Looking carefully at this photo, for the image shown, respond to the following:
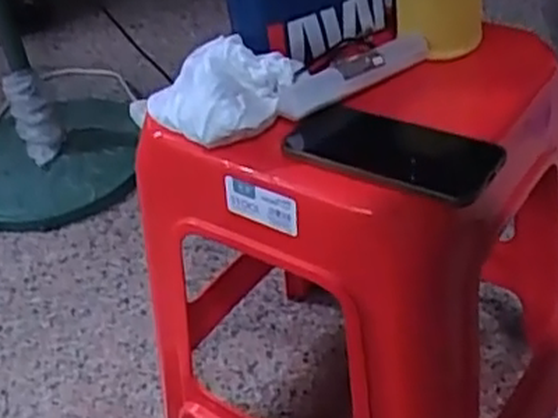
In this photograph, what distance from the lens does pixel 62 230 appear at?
4.424ft

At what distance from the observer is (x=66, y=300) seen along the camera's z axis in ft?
3.983

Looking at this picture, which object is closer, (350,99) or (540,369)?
(350,99)

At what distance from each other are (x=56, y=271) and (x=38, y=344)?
0.158 metres

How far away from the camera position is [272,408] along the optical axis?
3.400ft

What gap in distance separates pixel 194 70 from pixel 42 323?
65.4 cm

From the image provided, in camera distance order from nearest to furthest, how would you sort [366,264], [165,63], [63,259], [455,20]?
[366,264] < [455,20] < [63,259] < [165,63]

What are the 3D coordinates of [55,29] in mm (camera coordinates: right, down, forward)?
(-525, -421, 1822)

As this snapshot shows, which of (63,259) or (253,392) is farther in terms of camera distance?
(63,259)

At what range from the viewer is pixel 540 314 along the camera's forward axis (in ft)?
3.374

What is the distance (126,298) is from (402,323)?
2.137 ft

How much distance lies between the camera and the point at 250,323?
1147mm

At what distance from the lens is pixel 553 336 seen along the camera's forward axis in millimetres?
836

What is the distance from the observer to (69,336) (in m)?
1.158

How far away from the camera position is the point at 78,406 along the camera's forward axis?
1.063 metres

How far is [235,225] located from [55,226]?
0.777 meters

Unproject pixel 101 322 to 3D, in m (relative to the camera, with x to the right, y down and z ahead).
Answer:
(-0.268, 0.171, 1.173)

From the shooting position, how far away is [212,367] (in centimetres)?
109.0

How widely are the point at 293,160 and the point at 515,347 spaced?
600 millimetres

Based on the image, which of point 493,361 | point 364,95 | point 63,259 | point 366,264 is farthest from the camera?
point 63,259

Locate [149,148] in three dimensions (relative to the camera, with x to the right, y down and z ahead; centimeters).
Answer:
(-11.5, -5.4, 69.2)

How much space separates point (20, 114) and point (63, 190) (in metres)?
0.172
